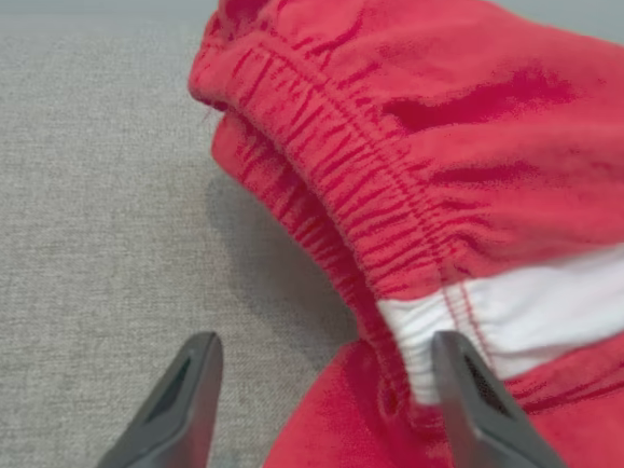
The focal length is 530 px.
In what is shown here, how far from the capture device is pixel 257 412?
135 millimetres

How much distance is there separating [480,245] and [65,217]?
13.5 centimetres

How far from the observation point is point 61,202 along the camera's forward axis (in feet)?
0.610

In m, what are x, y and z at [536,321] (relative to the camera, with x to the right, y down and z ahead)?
(0.051, 0.020, 0.120)

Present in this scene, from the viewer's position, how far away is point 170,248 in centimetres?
17.4

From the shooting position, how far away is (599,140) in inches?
4.86

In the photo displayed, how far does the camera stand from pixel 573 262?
0.412 ft

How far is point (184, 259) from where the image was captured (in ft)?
0.560

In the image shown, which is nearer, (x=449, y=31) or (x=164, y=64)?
(x=449, y=31)

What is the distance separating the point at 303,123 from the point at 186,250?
0.237ft

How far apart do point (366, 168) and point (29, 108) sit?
7.02 inches

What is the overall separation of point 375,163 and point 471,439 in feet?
0.201

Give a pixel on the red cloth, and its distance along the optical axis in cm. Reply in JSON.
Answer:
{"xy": [511, 178], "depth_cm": 12.0}

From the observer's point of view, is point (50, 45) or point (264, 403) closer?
point (264, 403)

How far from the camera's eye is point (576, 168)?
0.123 m

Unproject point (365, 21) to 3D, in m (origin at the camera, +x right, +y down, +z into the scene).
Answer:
(0.012, -0.050, 0.128)

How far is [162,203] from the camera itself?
0.190 m

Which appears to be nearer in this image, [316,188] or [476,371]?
[476,371]
